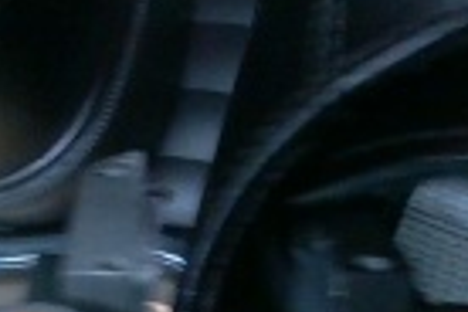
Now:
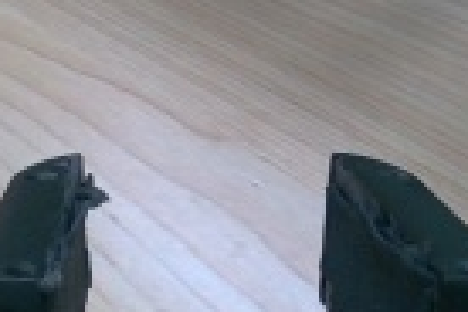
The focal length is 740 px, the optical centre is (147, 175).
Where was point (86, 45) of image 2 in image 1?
out of view
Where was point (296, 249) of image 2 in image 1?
out of view
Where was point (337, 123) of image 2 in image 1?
out of view
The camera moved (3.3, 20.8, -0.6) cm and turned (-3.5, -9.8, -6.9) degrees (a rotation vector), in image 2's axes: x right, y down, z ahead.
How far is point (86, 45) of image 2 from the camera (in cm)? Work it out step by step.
In image 1: out of view, so can't triangulate
Estimated depth ≈ 22.4 cm
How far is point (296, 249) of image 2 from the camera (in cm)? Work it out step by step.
In image 1: out of view, so can't triangulate
Estimated depth ≈ 17.3 cm
